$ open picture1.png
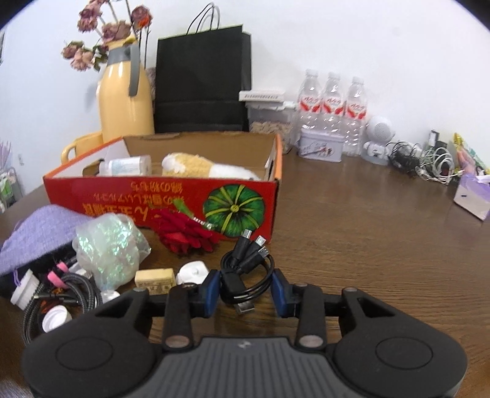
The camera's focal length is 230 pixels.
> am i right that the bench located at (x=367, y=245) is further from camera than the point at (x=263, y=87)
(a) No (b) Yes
a
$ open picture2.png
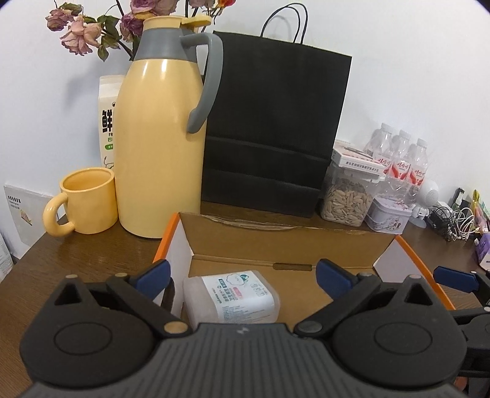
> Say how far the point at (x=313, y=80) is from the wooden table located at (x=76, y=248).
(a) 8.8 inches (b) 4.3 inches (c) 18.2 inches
c
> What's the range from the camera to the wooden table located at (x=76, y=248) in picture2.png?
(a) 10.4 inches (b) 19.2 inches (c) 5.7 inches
a
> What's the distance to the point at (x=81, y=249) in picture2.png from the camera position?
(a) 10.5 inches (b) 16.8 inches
a
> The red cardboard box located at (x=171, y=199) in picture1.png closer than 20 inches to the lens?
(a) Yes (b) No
a
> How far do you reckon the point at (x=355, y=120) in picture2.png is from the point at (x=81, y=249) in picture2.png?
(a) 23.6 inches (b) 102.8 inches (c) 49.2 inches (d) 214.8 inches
a
